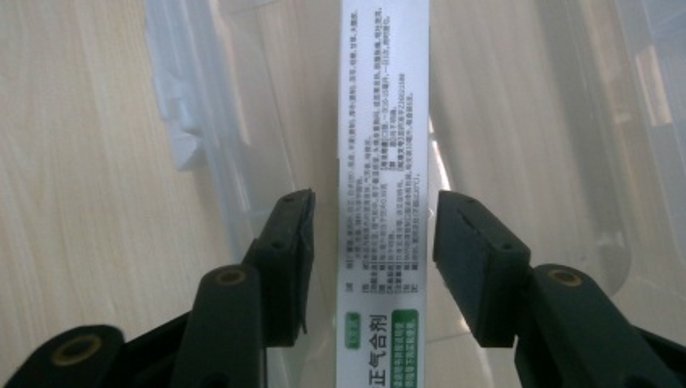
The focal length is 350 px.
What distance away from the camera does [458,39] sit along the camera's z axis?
7.99 inches

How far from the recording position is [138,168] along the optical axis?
0.209 meters

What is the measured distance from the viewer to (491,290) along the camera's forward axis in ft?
0.236

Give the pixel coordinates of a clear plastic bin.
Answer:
[201, 122]

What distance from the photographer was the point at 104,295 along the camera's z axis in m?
0.211

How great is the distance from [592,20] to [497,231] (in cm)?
19.8

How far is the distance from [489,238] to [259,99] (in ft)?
0.548

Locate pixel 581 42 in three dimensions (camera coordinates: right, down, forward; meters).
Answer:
(0.138, -0.088, 0.201)

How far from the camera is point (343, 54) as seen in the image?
9.1cm

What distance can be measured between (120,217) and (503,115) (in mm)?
236

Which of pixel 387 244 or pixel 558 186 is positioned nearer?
pixel 387 244

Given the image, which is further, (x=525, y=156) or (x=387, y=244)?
(x=525, y=156)

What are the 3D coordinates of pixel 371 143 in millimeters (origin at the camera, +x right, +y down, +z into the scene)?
(9, -16, 109)

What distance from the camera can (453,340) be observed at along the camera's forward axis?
206mm

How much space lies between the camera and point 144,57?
8.19 inches

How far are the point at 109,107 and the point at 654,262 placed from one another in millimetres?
335

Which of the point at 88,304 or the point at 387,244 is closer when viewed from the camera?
the point at 387,244

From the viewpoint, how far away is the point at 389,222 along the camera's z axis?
0.356 feet
